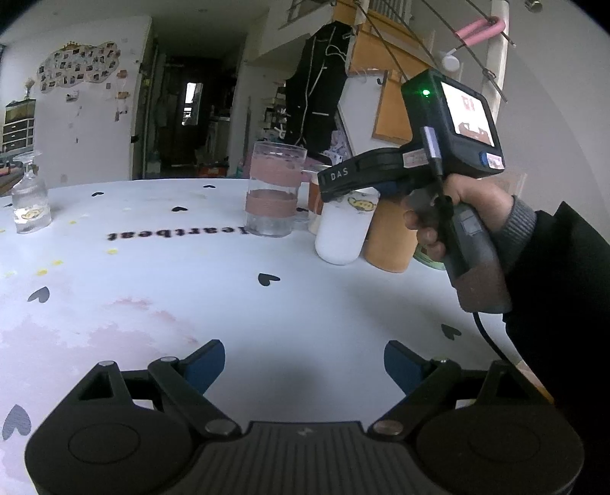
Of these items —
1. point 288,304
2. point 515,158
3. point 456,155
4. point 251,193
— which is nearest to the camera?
point 456,155

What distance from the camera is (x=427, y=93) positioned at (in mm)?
146

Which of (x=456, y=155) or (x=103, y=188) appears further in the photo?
(x=103, y=188)

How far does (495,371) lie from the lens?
77 millimetres

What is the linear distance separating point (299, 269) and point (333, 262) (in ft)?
0.156

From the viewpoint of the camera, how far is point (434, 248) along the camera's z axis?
19.9 centimetres

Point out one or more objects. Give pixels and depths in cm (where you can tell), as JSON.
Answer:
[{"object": "white cup", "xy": [341, 232], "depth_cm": 32.0}, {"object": "small glass", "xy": [29, 202]}, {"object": "white table", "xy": [267, 305], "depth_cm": 25.5}]

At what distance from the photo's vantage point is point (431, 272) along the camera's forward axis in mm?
389

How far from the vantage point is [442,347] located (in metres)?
0.245

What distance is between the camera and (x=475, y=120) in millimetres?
154

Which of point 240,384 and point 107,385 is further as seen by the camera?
point 240,384

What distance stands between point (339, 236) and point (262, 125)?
2206 millimetres

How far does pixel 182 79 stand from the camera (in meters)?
3.119

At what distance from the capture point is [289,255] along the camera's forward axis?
1.143 ft

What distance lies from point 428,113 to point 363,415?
20.4 cm

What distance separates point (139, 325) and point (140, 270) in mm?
88

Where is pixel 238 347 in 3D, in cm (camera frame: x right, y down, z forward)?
(-4.9, 5.2, 20.2)

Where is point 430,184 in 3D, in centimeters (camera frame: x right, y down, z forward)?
(9.2, -6.8, 18.6)
